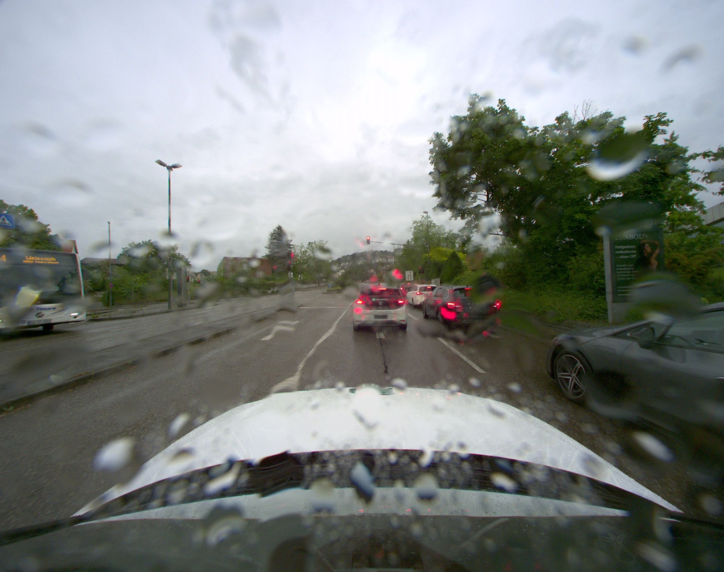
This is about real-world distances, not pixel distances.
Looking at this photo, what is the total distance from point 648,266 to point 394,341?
714 centimetres

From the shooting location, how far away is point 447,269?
28665mm

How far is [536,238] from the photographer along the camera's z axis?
10756 millimetres

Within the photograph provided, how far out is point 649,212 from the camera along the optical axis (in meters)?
11.3

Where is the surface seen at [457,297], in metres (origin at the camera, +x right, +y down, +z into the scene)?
(2.72, 0.38, 8.20)

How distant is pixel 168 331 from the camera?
30.5 feet

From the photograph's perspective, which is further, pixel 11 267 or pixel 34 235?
pixel 34 235

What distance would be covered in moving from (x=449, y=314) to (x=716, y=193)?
615cm

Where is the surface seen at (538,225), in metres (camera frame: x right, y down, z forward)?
(8.57, -2.90, 13.54)

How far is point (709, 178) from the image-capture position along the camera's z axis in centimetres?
500

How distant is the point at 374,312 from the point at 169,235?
1811 centimetres

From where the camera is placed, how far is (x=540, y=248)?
442 inches

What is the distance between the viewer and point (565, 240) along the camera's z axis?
1252 centimetres

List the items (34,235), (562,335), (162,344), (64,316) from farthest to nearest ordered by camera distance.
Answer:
(34,235) → (64,316) → (162,344) → (562,335)

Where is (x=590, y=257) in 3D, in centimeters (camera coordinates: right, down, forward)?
(761, -92, 923)

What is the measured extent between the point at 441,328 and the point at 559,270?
19.4ft

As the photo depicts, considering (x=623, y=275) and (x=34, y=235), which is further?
(x=34, y=235)

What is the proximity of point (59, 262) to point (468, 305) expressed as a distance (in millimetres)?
14561

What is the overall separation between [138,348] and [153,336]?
5.08 ft

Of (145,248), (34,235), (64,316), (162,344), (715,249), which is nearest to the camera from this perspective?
(162,344)

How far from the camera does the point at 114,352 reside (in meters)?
5.80

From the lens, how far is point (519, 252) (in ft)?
43.7

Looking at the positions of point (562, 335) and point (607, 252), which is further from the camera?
point (607, 252)
